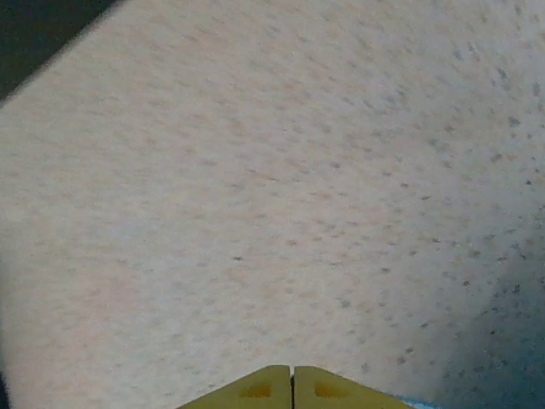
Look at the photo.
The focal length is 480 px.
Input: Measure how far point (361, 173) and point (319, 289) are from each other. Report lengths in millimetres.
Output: 63 mm
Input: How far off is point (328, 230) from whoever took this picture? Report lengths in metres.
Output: 0.236 m
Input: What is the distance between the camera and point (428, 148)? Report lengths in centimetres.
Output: 20.3 cm
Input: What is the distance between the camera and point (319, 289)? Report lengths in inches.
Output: 9.5 in
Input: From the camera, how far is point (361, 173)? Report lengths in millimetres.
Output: 223 mm
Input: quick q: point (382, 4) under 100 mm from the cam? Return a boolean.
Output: false
